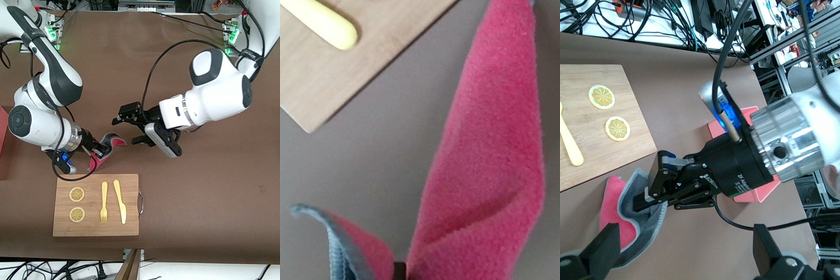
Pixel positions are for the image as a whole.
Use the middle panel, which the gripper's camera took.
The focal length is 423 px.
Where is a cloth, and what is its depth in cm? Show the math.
Position in the image: (488, 165)
Edge pixels: (441, 139), (543, 173)
Apparent size = sqrt((543 - 441)**2 + (173 - 139)**2) = 108 px
Real size ~ 5.5 cm
Distance = focal length * real size / apparent size = 423 * 5.5 / 108 = 21.5 cm
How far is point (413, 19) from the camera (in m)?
0.287
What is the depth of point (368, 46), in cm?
30.3
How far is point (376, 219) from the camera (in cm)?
38.3
